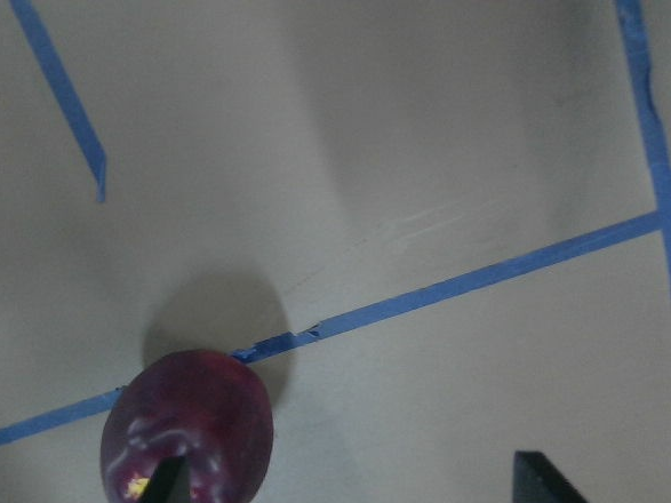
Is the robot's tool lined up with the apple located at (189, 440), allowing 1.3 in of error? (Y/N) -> N
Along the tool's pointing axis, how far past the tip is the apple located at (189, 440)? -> 0.051 m
